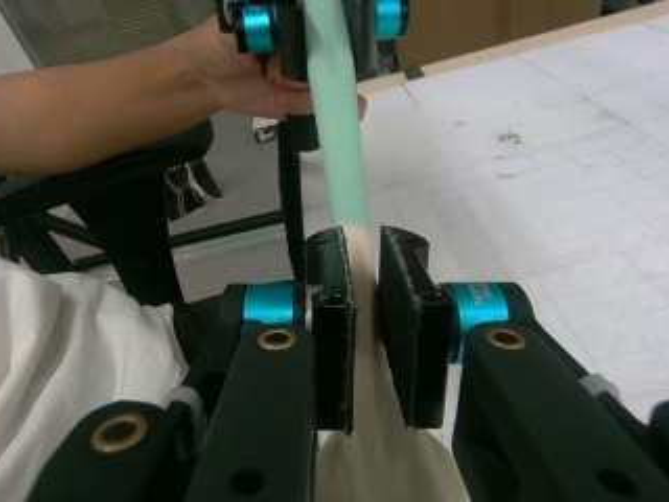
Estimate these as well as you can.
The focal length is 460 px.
the green shaft located at (339, 134) range from camera (inches)	4.8
distant one of pixel (402, 57), pixel (665, 76)	pixel (402, 57)
pixel (450, 120) depth estimate (inches)	16.2
pixel (440, 95) compared to pixel (410, 220), nearer	pixel (410, 220)
depth reading for pixel (569, 176) (inches)	12.1
pixel (494, 193) distance to camera (inches)	12.2
